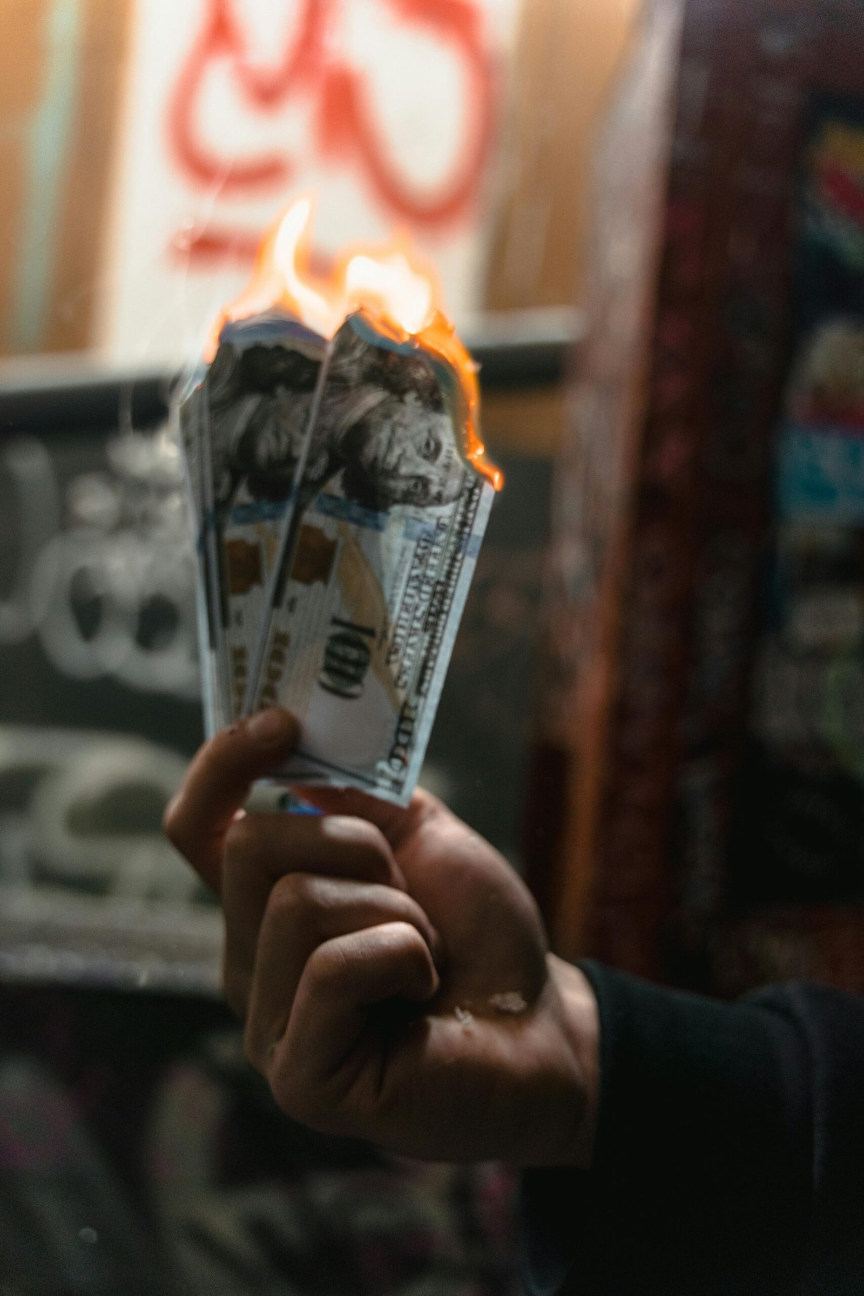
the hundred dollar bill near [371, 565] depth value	31 cm
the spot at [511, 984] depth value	34 cm
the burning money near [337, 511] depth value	31 cm
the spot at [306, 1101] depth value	31 cm
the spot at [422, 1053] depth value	31 cm
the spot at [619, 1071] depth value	34 cm
